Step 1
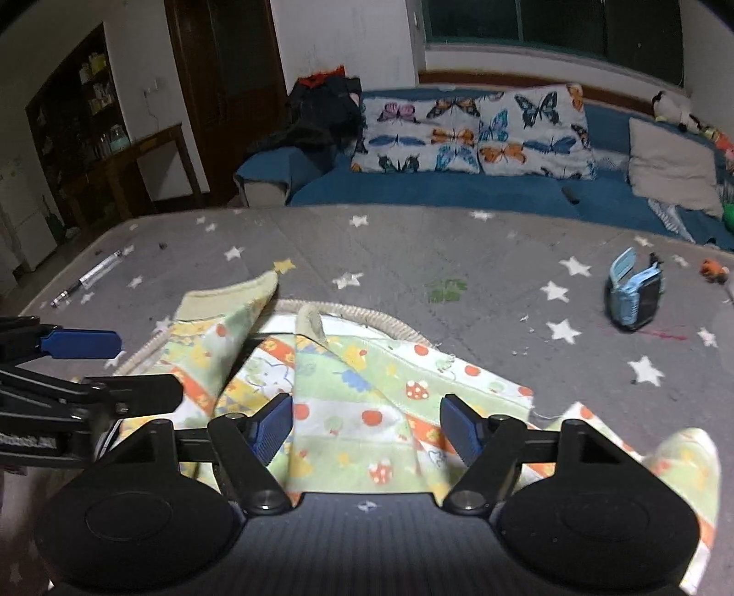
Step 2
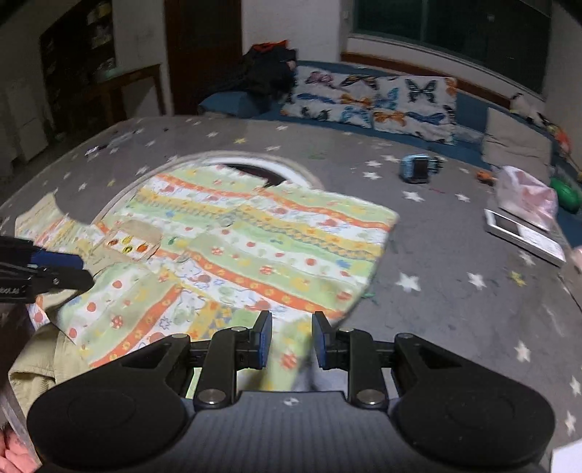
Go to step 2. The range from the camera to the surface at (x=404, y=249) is 0.273 m.
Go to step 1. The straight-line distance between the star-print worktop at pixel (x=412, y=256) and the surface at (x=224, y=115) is 2.401 m.
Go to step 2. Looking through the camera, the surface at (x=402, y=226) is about 0.302 m away.
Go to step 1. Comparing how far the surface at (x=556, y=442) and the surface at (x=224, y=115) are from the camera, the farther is the surface at (x=224, y=115).
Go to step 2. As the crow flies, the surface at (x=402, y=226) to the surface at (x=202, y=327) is 0.245 m.
